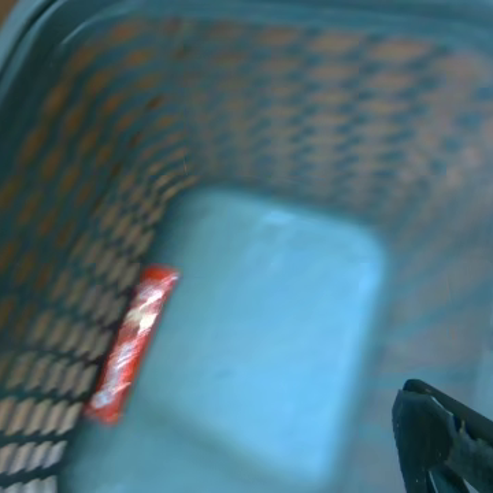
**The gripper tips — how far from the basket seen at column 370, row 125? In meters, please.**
0.255

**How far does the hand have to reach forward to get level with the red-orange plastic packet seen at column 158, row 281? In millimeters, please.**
318

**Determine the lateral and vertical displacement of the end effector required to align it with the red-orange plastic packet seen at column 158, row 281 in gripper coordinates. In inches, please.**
1.0 left and 6.2 down

